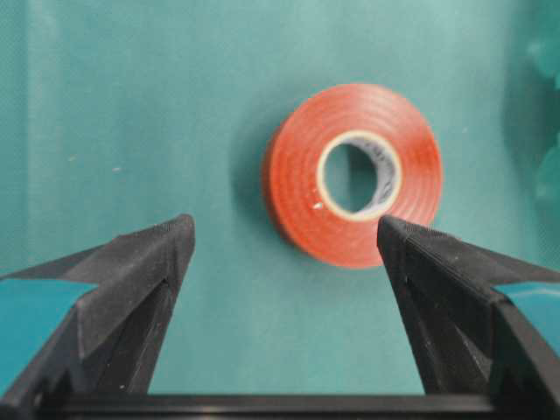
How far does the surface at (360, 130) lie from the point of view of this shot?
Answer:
23.0cm
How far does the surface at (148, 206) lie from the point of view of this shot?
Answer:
22.3cm
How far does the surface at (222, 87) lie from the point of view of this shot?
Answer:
23.2cm
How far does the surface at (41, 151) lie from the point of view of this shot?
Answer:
21.4cm
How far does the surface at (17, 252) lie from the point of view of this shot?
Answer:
21.1cm
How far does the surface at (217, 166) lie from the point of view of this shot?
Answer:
23.1cm
